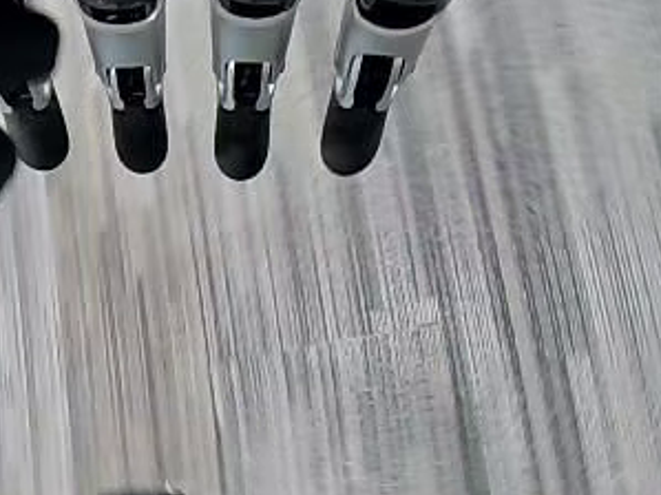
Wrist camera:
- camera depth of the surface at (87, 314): 37 in
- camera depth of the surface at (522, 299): 27 in
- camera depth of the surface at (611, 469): 25 in
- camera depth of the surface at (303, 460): 30 in
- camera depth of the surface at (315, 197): 32 in
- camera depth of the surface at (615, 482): 25 in
